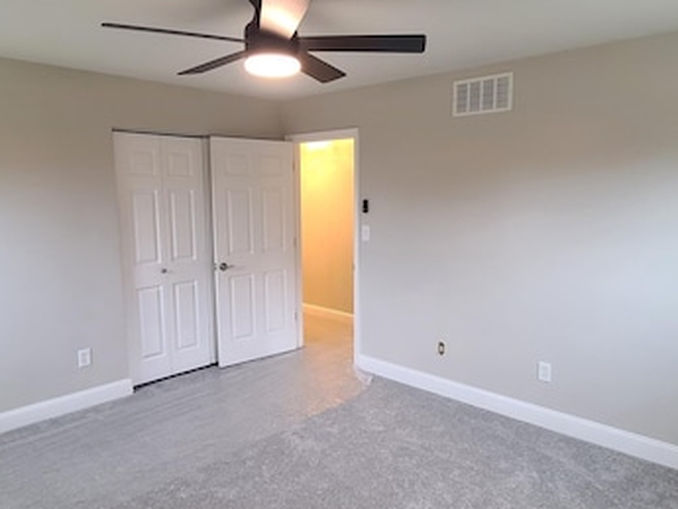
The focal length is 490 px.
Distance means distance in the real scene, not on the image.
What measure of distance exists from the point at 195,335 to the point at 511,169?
2978 millimetres

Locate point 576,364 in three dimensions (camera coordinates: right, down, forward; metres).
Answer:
(1.53, 0.71, 3.09)

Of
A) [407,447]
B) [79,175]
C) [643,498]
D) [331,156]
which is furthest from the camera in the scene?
[331,156]

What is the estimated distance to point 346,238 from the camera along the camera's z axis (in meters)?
6.00

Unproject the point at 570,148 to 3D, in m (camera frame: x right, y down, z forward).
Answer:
(1.44, -0.65, 3.00)

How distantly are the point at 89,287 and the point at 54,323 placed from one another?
332 mm

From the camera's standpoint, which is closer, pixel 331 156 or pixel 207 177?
pixel 207 177

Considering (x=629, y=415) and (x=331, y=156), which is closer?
(x=629, y=415)

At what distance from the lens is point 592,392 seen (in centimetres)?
304

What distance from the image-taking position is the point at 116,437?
324cm

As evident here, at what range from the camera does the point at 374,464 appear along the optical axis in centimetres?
283

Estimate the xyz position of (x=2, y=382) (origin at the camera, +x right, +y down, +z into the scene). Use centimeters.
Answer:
(-222, 85, 332)

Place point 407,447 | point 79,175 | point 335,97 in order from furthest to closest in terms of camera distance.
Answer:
point 335,97 → point 79,175 → point 407,447

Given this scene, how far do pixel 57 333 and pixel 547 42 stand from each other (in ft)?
12.2

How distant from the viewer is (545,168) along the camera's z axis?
3123 millimetres

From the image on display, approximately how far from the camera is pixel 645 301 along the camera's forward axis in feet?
9.17

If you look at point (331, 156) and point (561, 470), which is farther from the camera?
point (331, 156)

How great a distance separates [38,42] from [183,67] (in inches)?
34.7

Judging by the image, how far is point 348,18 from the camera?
2.44 meters

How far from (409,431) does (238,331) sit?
2015mm

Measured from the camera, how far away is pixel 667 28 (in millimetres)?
2538

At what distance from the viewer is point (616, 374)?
9.63 ft

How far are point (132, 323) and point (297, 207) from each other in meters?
1.86
